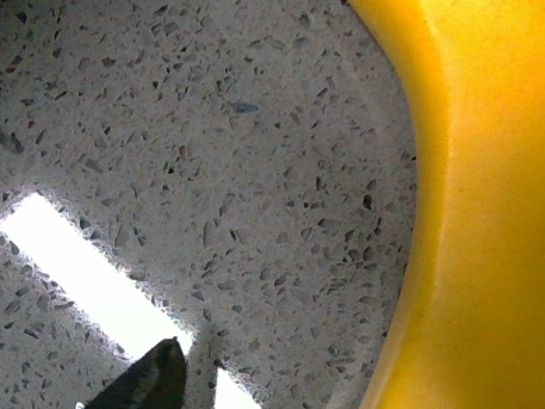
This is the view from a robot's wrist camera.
I'm trying to figure out if the surface at [516, 392] or the surface at [51, 147] is closer to the camera. Which?
Options: the surface at [51, 147] | the surface at [516, 392]
the surface at [516, 392]
Depth reading at the banana at pixel [507, 161]?
Options: 18 centimetres | 8 centimetres | 2 centimetres | 4 centimetres
8 centimetres
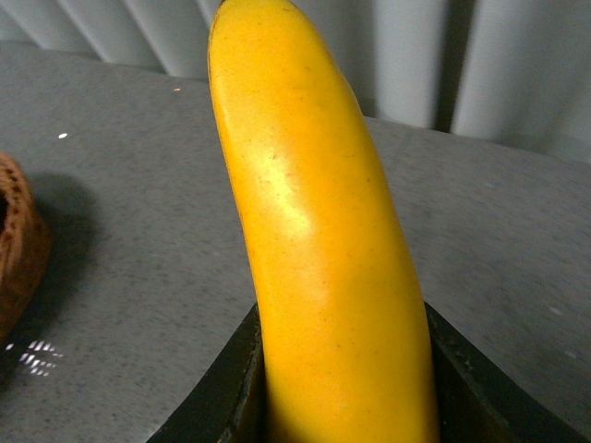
I'm trying to figure out if the surface at [149, 59] or the banana at pixel [319, 240] is closer to the camera. Which?
Options: the surface at [149, 59] | the banana at pixel [319, 240]
the banana at pixel [319, 240]
Depth reading at the surface at [79, 297]?
Options: 64 centimetres | 34 centimetres | 9 centimetres | 18 centimetres
34 centimetres
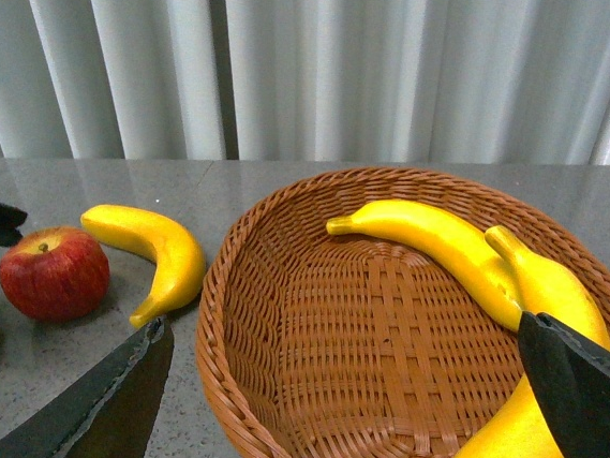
I'm trying to figure out if the brown wicker basket at pixel [223, 322] or the surface at [69, 247] is closer to the camera. Which?
Options: the surface at [69, 247] | the brown wicker basket at pixel [223, 322]
the brown wicker basket at pixel [223, 322]
Depth reading at the surface at [302, 198]?
Options: 39 centimetres | 78 centimetres
39 centimetres
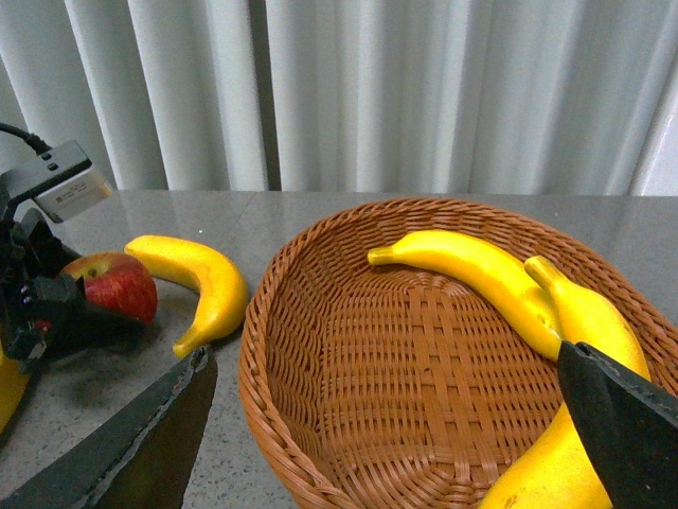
I'm trying to figure out if the surface at [35, 42] or the surface at [409, 486] is closer to the camera. Which?
Options: the surface at [409, 486] | the surface at [35, 42]
the surface at [409, 486]
Depth reading at the wicker basket at pixel [350, 445]?
Options: 42 centimetres | 24 centimetres
24 centimetres
